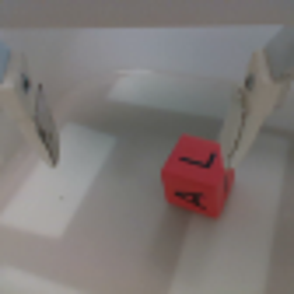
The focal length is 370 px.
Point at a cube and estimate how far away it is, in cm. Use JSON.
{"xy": [194, 176], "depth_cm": 20.4}
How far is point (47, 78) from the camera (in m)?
0.307
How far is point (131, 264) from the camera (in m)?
0.213
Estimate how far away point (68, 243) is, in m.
0.229
